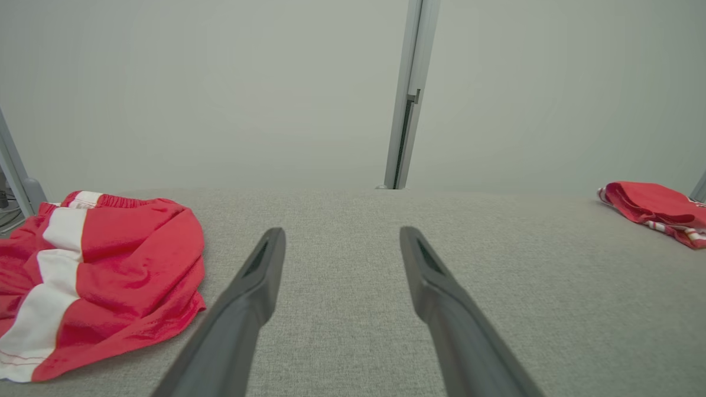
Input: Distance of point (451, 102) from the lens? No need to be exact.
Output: 751 mm.
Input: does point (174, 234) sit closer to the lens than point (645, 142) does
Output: Yes.
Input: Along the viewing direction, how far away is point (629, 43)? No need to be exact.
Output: 719 mm.
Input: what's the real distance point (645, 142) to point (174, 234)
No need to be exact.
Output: 1198 mm.
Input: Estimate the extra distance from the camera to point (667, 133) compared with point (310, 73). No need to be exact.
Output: 132 mm.
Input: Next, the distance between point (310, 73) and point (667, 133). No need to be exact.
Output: 1042 mm.
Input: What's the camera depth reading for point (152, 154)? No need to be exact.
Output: 741 mm.
